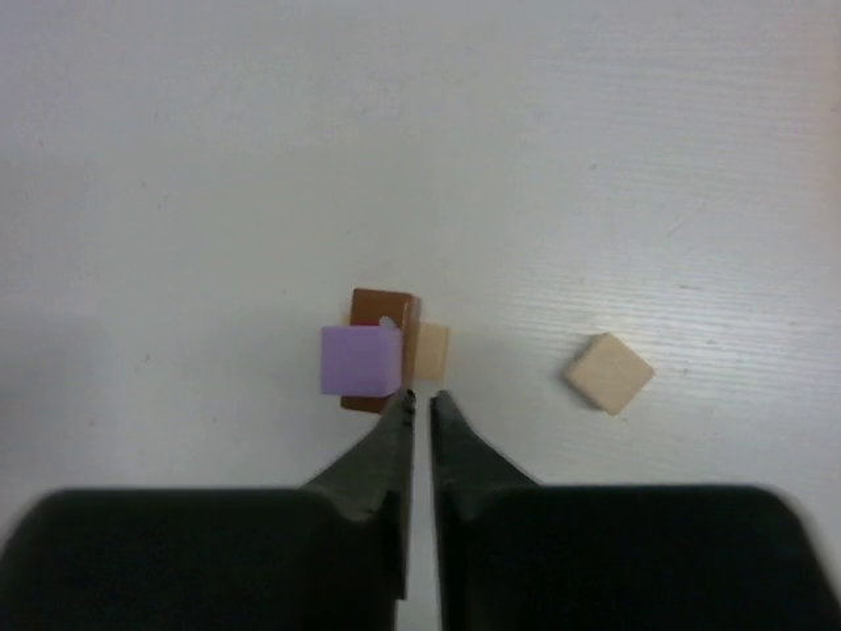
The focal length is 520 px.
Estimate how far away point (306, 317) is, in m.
0.302
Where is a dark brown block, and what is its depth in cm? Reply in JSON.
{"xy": [372, 303], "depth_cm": 25.2}
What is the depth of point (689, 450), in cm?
26.2
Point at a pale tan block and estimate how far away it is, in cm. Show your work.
Pixel: (609, 373)
Edge pixels: (586, 353), (634, 396)
Size in the image = √((634 - 586)² + (396 - 353)²) = 64 px
Physical size ≈ 3.0 cm
Distance = focal length · physical size / size in the image = 520 · 3.0 / 64 = 24.4 cm
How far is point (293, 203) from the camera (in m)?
0.309
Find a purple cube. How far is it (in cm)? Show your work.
Pixel: (360, 355)
Edge pixels: (321, 361), (401, 361)
Size in the image = 401 - 321 = 80 px
Physical size ≈ 3.7 cm
Distance = focal length · physical size / size in the image = 520 · 3.7 / 80 = 24.1 cm
